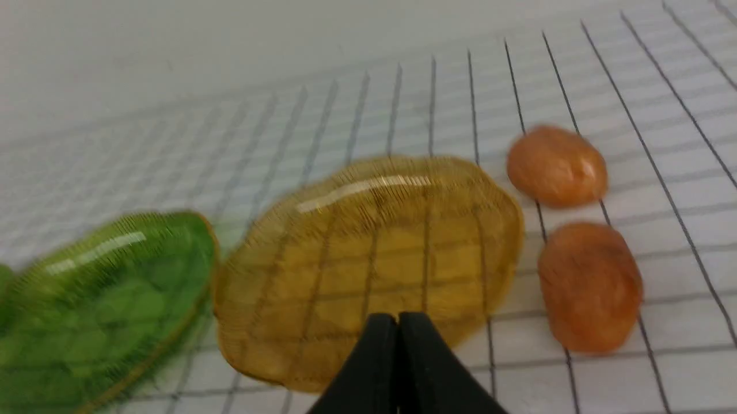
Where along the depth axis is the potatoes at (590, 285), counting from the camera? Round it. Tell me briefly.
The estimated depth of the potatoes at (590, 285) from the camera is 30 centimeters.
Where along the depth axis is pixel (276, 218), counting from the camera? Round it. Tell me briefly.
The estimated depth of pixel (276, 218) from the camera is 49 centimeters.
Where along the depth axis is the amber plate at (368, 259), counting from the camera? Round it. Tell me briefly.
The estimated depth of the amber plate at (368, 259) from the camera is 45 centimeters.
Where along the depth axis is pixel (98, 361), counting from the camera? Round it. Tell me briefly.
The estimated depth of pixel (98, 361) from the camera is 46 centimeters.
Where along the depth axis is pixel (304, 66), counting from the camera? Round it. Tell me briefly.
The estimated depth of pixel (304, 66) from the camera is 78 centimeters.
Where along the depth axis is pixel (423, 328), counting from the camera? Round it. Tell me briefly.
The estimated depth of pixel (423, 328) from the camera is 11 centimeters.
